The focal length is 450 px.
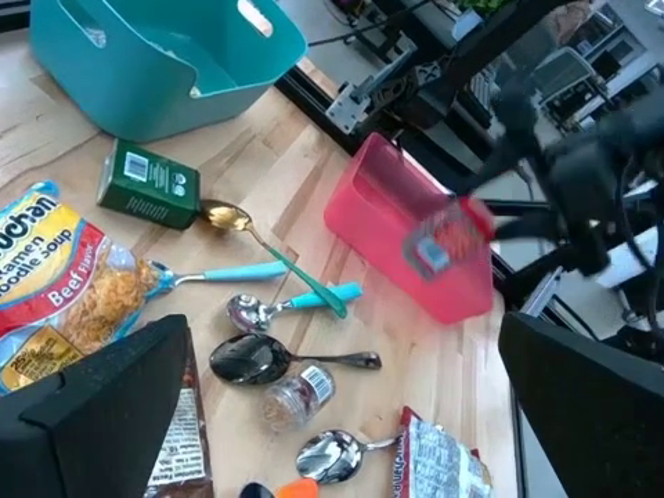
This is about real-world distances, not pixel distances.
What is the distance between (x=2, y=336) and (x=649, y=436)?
11.40 inches

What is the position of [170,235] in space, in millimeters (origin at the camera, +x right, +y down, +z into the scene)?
(-148, -12, 402)

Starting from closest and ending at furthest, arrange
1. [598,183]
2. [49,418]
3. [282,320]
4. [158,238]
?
[49,418] → [598,183] → [158,238] → [282,320]

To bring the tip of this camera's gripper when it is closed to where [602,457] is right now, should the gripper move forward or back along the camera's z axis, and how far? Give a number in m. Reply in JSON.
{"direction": "back", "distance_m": 0.031}

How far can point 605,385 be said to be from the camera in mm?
77

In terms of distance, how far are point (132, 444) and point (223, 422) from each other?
0.28 metres

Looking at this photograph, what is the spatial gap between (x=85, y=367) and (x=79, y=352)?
232 mm

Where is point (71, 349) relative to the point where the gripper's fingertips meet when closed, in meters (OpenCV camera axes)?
(-0.165, 0.042, 0.156)

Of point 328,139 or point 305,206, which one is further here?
point 328,139

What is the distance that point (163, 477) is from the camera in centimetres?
28.4

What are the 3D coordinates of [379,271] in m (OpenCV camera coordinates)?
(0.061, 0.030, 0.593)

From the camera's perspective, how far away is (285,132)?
63.9 cm

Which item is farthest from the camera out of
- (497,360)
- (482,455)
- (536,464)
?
(497,360)

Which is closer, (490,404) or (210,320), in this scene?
(210,320)

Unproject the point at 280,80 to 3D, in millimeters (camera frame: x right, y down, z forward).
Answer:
(-81, -260, 692)

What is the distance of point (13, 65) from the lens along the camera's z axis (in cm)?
39.0

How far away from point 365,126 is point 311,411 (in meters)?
0.49

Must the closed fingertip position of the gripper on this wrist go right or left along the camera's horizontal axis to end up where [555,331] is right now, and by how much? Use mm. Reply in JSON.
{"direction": "right", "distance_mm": 43}

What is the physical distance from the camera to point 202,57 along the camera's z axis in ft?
1.95

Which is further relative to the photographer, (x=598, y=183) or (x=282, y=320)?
(x=282, y=320)

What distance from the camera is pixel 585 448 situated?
82mm

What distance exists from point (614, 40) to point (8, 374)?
18.157ft

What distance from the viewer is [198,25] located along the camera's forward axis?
588mm

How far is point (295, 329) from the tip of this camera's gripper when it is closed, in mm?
336

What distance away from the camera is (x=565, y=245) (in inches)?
16.52

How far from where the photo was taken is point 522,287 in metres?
0.79

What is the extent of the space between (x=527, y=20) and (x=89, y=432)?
64.5 cm
